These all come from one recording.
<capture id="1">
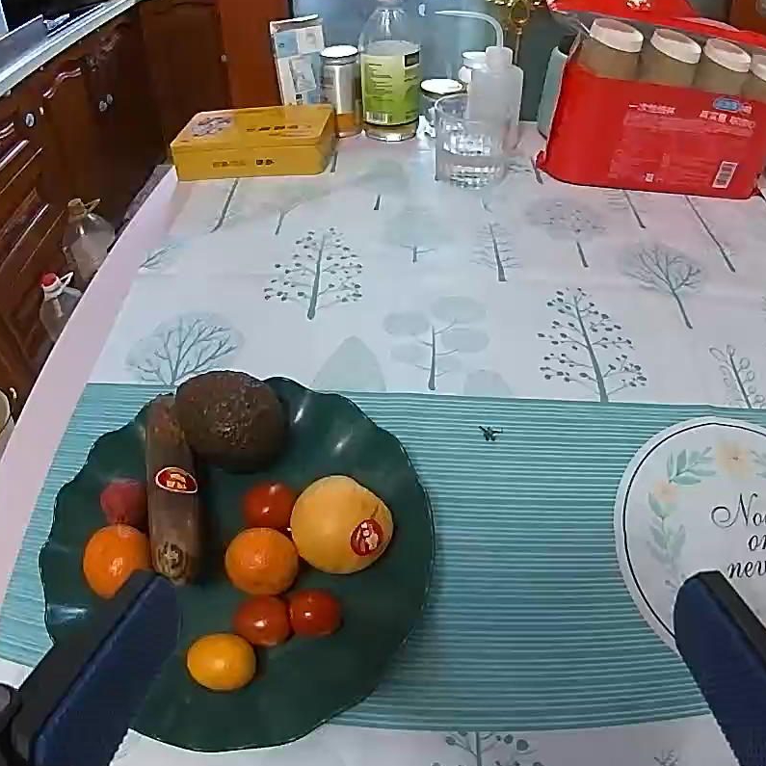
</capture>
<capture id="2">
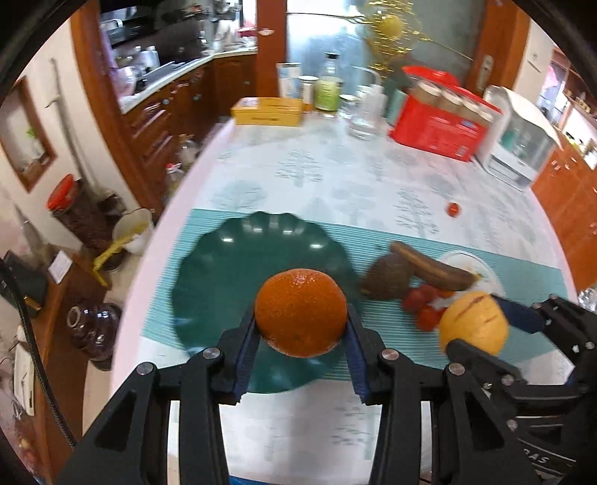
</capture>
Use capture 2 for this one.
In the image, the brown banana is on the right.
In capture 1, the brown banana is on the left.
